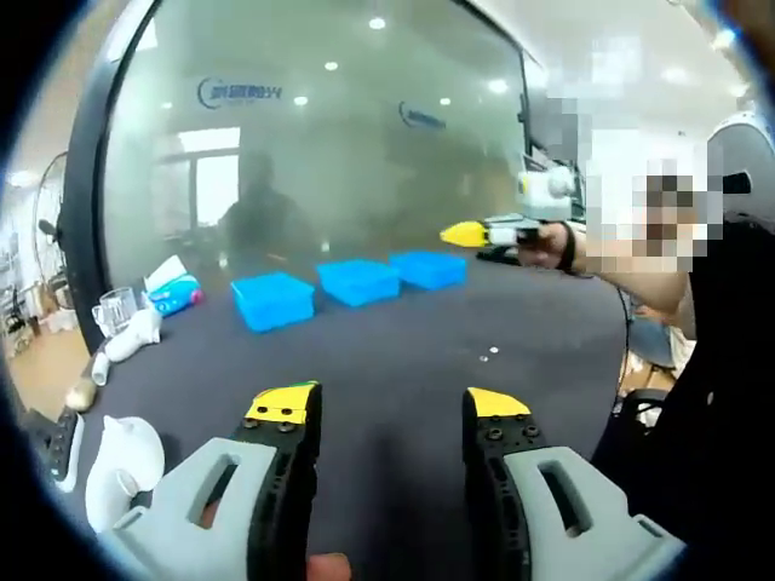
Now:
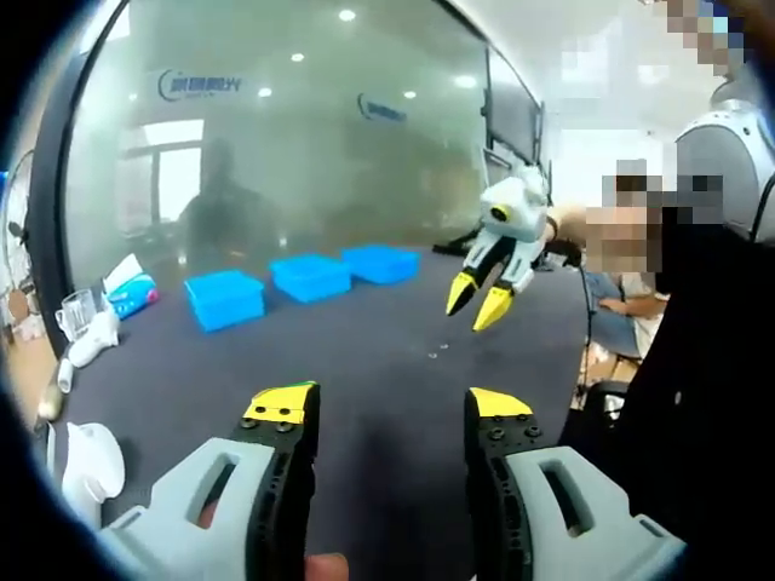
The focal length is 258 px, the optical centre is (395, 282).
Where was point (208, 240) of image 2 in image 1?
[252, 244]
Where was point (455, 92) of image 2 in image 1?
[492, 98]
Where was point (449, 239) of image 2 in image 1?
[492, 246]
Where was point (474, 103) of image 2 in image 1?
[510, 109]
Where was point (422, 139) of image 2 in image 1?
[461, 146]
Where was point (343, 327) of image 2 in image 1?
[391, 331]
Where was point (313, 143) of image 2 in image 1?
[355, 150]
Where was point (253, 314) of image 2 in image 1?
[303, 316]
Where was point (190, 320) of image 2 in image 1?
[235, 321]
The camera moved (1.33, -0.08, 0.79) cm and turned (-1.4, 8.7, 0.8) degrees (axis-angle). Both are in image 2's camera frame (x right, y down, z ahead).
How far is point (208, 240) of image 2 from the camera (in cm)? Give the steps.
In image 1: (252, 244)
Lens distortion: too large to triangulate
Estimated depth ≈ 50.8 cm
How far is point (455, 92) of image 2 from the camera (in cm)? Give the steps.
In image 1: (492, 98)
Lens distortion: too large to triangulate
Estimated depth ≈ 101.3 cm
